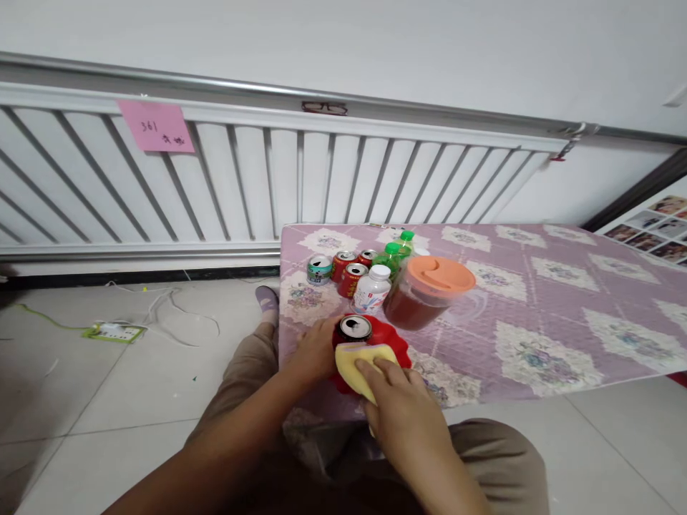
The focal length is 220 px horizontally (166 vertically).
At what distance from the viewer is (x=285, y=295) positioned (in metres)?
0.570

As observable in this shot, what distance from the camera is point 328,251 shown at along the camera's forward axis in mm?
772

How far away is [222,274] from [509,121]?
4.957 feet

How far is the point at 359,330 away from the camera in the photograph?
0.383 m

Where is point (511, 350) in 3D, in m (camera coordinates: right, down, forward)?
(0.365, 0.270, 0.505)

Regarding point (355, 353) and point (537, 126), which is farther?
point (537, 126)

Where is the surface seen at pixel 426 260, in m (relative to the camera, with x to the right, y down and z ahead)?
(0.163, 0.007, 0.453)

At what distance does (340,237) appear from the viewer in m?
0.855

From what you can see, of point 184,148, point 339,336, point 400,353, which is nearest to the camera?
point 339,336

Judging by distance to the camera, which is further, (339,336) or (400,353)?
(400,353)

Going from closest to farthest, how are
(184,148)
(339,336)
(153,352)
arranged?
(339,336) → (184,148) → (153,352)

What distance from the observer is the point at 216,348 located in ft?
3.078

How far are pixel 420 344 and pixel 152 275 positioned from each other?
4.272 ft

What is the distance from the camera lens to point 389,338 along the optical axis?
46.6 centimetres

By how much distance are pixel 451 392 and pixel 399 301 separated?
22.3 centimetres

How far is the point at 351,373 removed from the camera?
30.8cm

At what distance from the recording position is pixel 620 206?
4.265ft

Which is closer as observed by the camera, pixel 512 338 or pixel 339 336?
pixel 339 336

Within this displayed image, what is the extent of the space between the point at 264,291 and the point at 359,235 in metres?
0.549

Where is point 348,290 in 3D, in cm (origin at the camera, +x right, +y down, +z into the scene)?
(1.2, 10.7, 54.7)

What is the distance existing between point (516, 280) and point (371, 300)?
0.565m

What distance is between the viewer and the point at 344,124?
641 mm

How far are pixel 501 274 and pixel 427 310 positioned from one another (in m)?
0.471
